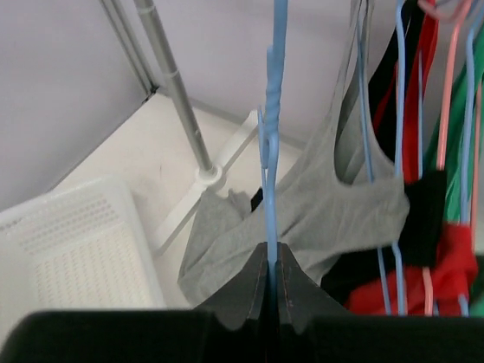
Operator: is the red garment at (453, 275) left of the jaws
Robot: no
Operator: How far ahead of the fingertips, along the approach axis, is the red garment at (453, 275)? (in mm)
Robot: about 14 millimetres
